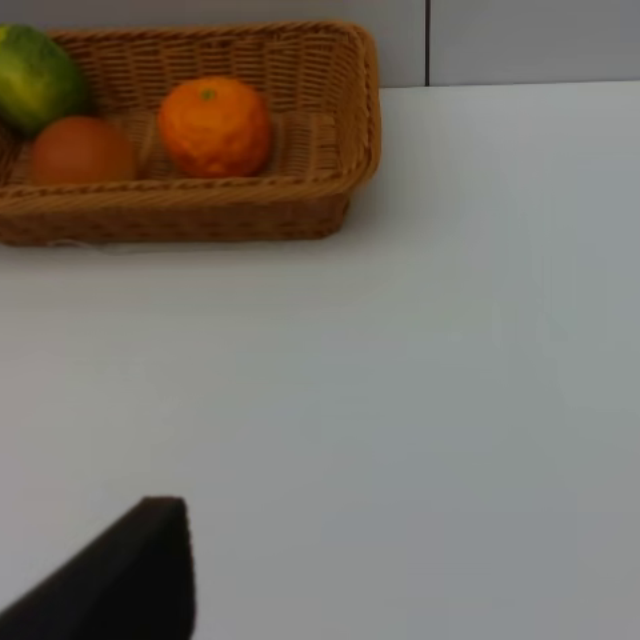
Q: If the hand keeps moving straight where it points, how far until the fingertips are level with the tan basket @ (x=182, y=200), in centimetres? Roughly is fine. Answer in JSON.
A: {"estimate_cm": 38}
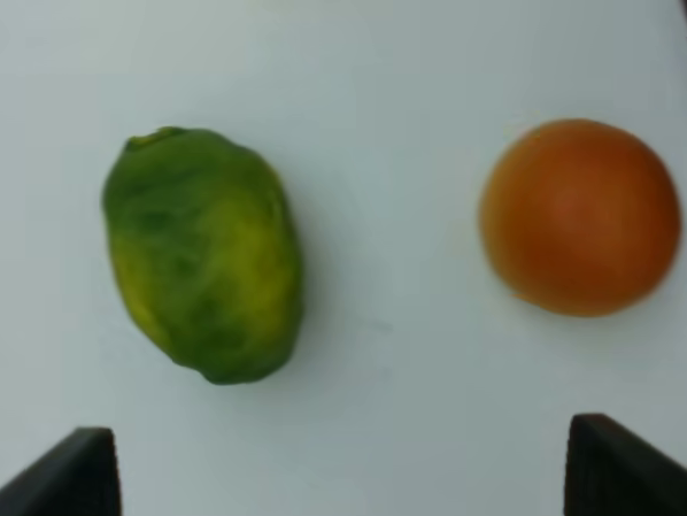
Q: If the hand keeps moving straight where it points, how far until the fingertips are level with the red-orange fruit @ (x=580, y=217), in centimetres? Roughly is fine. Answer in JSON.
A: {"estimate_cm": 11}
